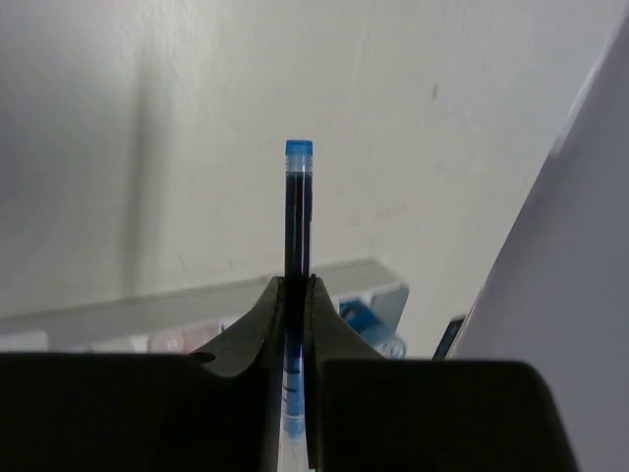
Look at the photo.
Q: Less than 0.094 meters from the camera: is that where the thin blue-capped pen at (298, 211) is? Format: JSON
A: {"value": false}
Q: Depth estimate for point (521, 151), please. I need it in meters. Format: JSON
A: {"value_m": 0.426}
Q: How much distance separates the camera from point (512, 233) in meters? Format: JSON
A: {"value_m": 0.533}
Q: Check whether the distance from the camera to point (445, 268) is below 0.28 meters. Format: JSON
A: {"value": false}
